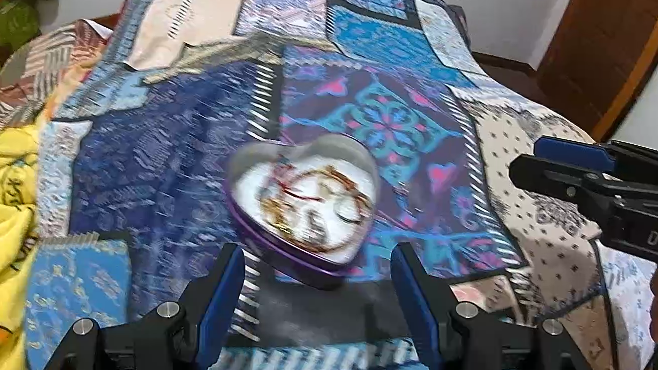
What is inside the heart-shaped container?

Bracelets or similar jewelry

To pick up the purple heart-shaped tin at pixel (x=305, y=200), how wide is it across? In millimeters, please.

92

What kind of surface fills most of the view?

A patterned patchwork fabric cover

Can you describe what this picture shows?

A heart-shaped tin holding jewelry sits on a colorful patchwork cover, with black and blue gripper jaws at the bottom and another gripper at the right.

